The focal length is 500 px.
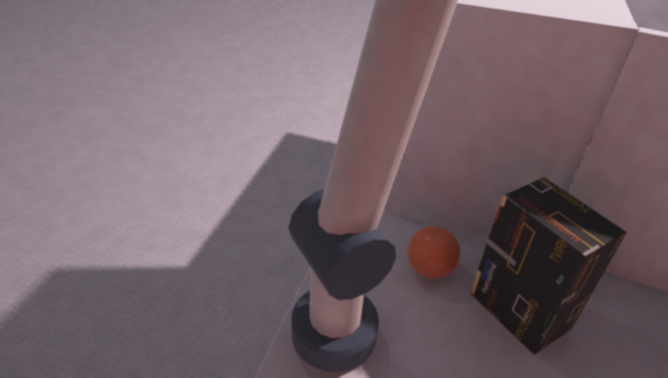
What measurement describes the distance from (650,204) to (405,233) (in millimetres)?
290

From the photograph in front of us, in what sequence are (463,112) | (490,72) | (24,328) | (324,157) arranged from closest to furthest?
(490,72), (463,112), (24,328), (324,157)

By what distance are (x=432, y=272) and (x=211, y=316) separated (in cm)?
90.7

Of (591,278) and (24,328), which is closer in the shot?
(591,278)

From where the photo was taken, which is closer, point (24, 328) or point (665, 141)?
point (665, 141)

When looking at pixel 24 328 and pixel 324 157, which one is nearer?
pixel 24 328

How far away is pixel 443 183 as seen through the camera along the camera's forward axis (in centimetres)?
66.0

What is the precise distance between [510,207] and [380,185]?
179 millimetres

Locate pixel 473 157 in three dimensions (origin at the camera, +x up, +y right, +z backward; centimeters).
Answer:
(3.9, 17.2, -62.4)

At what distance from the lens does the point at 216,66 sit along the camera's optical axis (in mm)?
2489

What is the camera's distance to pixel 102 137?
1973 millimetres

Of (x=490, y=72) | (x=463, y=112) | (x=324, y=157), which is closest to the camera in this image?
(x=490, y=72)

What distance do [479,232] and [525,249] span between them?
7.10 inches

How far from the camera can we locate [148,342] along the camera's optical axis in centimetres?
128.0

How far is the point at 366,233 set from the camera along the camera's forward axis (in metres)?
0.427

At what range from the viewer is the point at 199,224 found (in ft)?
5.309

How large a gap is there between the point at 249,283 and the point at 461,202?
910 mm

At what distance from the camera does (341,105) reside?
2246 mm

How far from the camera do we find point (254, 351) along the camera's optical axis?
1.273 metres

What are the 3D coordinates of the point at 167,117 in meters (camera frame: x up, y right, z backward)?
(0.297, -0.694, -2.105)

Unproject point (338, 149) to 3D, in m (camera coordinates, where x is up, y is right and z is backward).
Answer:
(0.032, 0.003, -0.405)

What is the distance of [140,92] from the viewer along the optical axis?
2257mm

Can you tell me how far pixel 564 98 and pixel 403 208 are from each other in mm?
253
